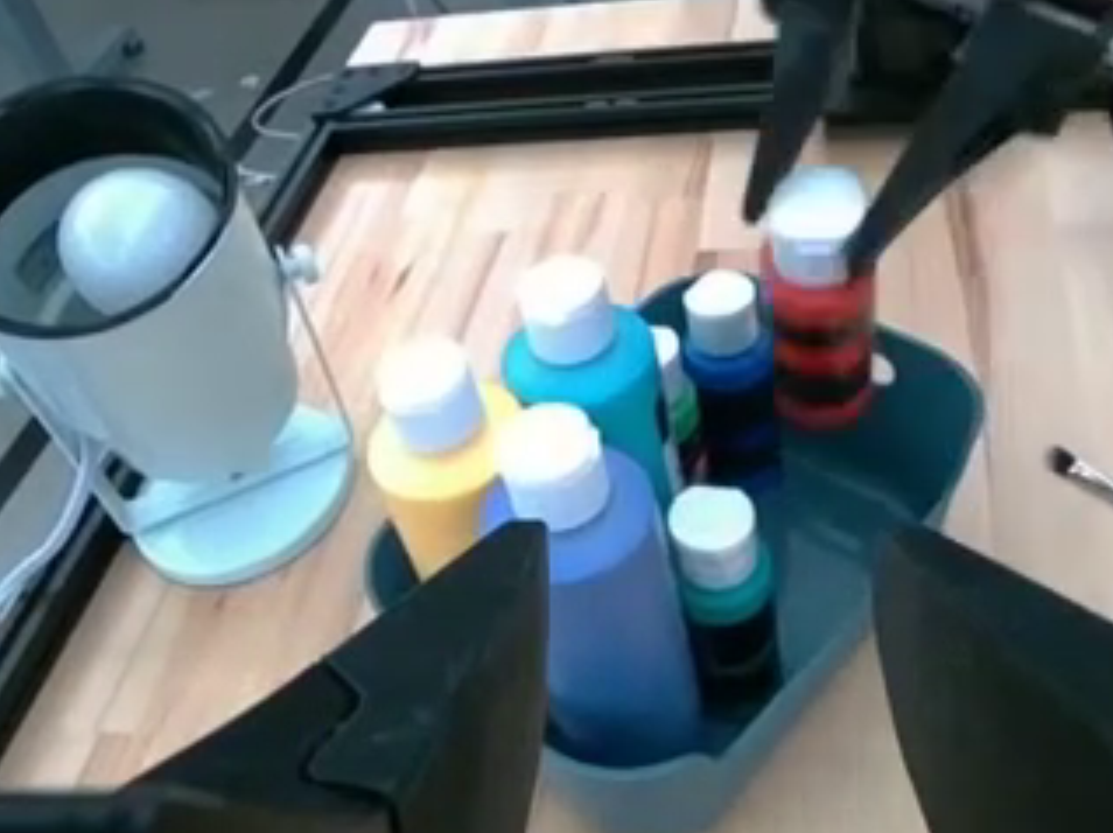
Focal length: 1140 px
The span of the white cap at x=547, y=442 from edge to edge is 28 mm.
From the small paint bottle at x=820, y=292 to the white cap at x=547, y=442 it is 91 mm.
